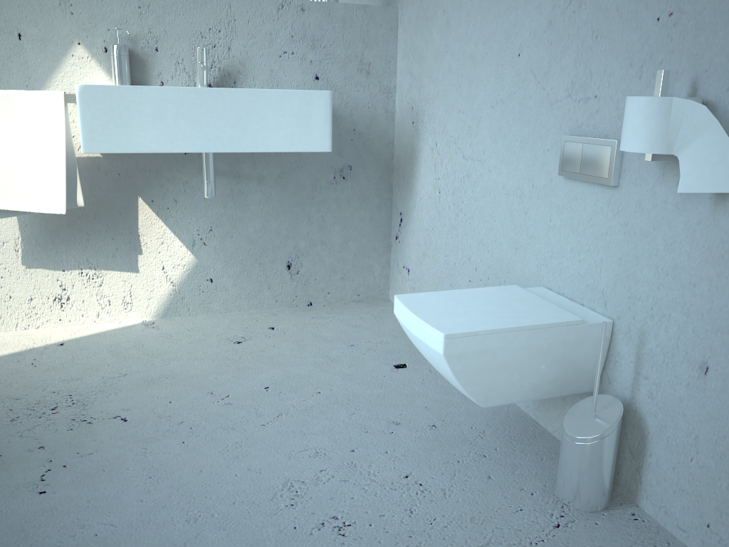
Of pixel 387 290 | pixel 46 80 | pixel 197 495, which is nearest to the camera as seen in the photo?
pixel 197 495

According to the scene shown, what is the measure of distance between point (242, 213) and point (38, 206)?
0.74m

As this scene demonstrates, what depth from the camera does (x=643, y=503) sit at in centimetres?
140

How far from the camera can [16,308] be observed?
2355 mm

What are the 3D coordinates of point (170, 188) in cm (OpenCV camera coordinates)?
(-74, -33, 242)

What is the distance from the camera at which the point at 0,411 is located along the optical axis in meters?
1.78

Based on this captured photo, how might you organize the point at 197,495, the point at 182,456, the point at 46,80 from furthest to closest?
the point at 46,80 > the point at 182,456 > the point at 197,495

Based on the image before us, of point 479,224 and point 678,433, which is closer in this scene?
point 678,433

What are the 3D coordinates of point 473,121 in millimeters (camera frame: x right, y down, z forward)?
(347, -486, 2018)

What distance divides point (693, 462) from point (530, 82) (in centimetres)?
102

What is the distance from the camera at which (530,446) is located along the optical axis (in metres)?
1.66

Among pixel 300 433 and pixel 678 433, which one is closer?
pixel 678 433

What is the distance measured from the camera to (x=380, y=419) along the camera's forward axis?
5.84 ft

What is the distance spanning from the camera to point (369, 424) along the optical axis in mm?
1747

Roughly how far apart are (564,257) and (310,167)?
1269 millimetres

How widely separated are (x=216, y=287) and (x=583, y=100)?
163 cm

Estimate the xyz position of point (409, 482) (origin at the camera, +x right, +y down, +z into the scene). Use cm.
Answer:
(11, 49, 149)

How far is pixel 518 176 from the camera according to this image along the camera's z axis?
5.87 feet

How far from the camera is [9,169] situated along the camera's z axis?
6.72ft

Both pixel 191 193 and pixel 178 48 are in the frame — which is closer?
pixel 178 48

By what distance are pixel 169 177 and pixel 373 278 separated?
0.95 metres

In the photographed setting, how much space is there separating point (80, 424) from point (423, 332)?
997 millimetres

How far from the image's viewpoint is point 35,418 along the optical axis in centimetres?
174
